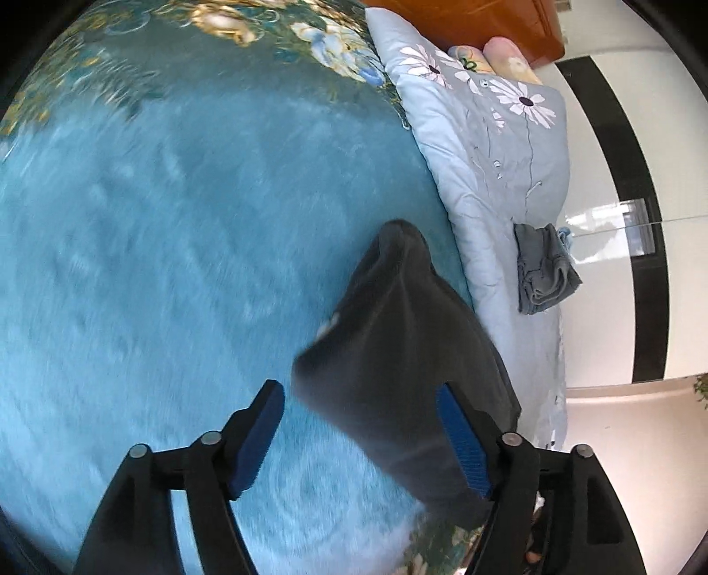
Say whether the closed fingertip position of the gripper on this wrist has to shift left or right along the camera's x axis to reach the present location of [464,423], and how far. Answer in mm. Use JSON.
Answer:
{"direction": "right", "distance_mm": 37}

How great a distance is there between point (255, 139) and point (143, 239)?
13.1 cm

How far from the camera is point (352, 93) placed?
0.277 meters

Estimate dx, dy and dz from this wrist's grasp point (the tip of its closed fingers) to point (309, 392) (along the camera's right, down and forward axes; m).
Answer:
(-0.029, 0.020, 0.034)

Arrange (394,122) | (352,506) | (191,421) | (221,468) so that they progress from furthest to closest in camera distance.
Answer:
(394,122) → (352,506) → (191,421) → (221,468)

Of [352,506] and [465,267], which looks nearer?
[352,506]

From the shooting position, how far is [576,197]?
0.966 metres

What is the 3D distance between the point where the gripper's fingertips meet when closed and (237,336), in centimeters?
9.3

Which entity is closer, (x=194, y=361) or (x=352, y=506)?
(x=194, y=361)

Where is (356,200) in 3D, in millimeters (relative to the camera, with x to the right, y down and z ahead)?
(0, -105, 258)

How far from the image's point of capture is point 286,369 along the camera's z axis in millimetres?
195

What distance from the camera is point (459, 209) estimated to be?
0.347 m

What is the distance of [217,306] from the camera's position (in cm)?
16.6

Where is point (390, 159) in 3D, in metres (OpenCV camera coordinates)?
(0.043, -0.183, 0.304)

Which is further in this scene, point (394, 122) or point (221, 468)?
point (394, 122)

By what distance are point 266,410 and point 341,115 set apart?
310 millimetres

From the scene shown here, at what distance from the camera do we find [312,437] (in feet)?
0.658

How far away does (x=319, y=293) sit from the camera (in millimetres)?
221

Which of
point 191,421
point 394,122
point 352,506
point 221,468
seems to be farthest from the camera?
point 394,122

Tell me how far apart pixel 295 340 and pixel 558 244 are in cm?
50.9

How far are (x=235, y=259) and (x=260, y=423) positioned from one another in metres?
0.130

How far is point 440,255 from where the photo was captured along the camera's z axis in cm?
34.2

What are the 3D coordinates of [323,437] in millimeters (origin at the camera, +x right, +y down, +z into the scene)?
(-27, 110, 207)

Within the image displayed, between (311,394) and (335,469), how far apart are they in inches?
3.95

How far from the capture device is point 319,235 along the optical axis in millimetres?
228

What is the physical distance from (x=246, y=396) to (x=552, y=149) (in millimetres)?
971

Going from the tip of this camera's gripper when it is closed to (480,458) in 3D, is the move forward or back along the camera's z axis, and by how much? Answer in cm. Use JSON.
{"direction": "back", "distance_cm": 6.4}
